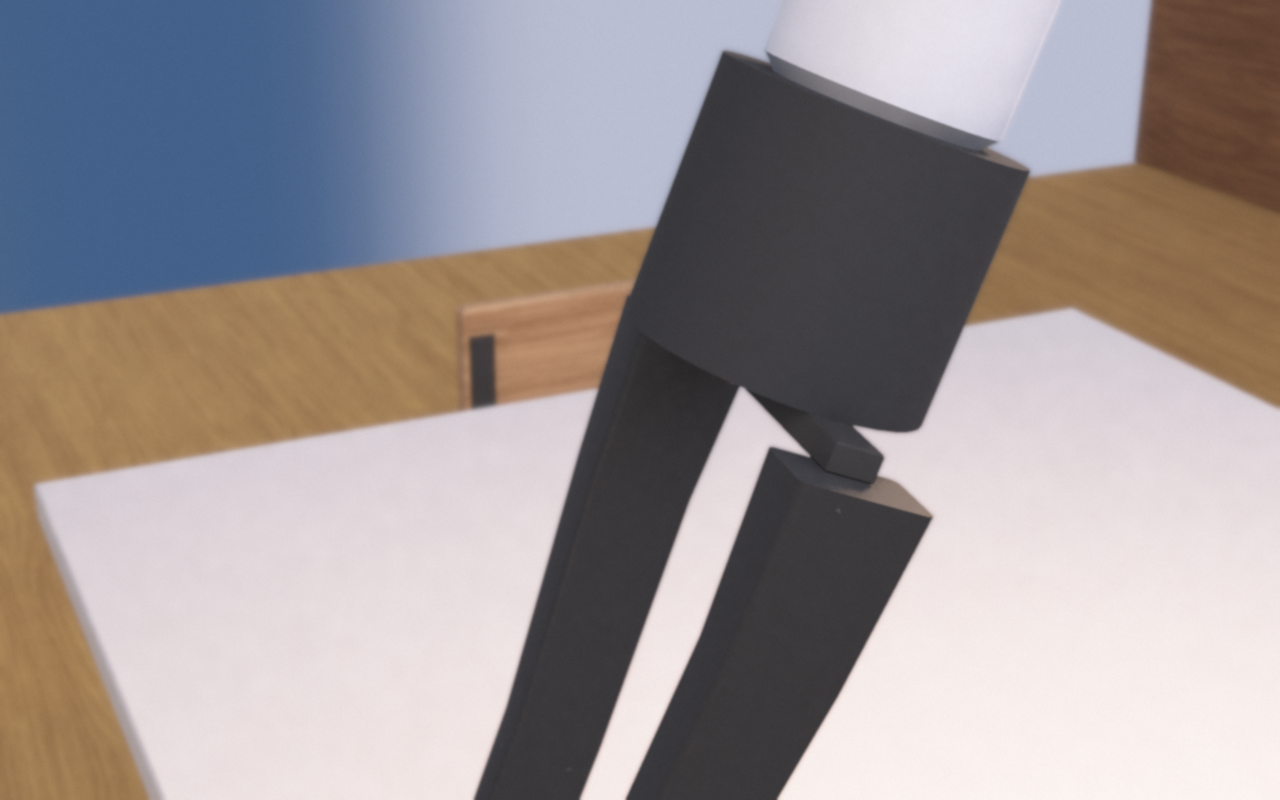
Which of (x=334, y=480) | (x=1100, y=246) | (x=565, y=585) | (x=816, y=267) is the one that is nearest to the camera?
(x=816, y=267)

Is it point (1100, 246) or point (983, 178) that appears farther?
point (1100, 246)

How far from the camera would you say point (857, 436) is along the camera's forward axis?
332mm

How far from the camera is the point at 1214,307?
14.746 ft

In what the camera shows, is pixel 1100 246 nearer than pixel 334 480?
No

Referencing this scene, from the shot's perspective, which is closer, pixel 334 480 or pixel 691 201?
pixel 691 201

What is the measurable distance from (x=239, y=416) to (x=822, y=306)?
3.613 metres

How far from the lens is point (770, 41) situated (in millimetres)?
346

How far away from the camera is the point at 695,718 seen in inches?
12.98

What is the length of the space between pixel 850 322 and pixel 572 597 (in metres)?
0.109

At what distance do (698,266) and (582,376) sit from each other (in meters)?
1.662

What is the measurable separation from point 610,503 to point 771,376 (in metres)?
0.083

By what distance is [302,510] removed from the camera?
1362 mm

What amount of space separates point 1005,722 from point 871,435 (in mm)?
427

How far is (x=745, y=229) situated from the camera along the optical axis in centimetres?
33.2

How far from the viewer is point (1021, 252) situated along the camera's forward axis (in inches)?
192.44

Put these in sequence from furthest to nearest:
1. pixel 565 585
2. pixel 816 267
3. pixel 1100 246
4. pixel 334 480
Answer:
1. pixel 1100 246
2. pixel 334 480
3. pixel 565 585
4. pixel 816 267

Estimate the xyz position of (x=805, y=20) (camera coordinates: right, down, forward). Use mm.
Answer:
(30, -68, 335)

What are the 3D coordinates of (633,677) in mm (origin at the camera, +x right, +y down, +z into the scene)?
(-4, 170, 1146)

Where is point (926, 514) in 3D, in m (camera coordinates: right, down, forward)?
(0.049, 0.020, 0.322)

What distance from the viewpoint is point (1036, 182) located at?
5.515m

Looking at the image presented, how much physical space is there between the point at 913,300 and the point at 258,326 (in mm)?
4114

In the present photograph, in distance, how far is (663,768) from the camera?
0.337 meters
